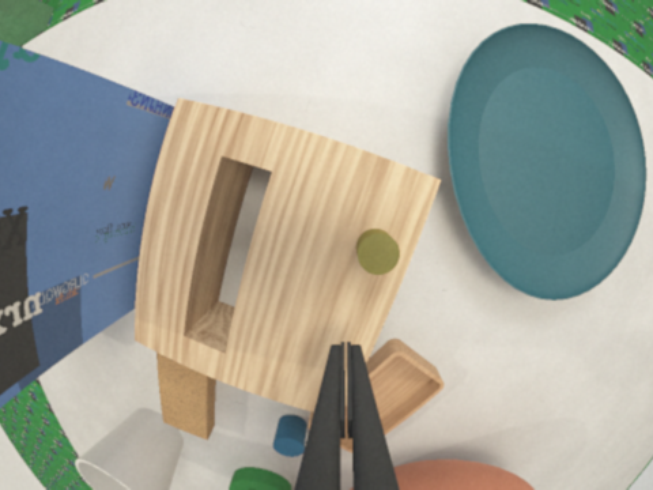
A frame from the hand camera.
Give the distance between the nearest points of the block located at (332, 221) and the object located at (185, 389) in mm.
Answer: 29
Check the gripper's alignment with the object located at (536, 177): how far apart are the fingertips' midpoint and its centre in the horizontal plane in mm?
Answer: 183
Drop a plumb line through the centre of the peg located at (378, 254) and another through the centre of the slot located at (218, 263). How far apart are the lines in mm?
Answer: 75
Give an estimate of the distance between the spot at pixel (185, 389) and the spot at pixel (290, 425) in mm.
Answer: 87
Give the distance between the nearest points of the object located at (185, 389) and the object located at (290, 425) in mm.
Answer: 57
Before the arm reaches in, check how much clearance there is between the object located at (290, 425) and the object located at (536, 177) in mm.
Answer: 186
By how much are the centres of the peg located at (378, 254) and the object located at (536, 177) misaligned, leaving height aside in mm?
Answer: 155
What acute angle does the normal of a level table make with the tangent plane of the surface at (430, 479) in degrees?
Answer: 24
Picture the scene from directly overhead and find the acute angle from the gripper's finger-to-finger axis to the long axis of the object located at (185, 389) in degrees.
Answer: 75
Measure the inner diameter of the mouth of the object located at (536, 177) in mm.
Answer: 200
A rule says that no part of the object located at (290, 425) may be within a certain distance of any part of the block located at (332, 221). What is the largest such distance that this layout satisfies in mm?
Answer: 60
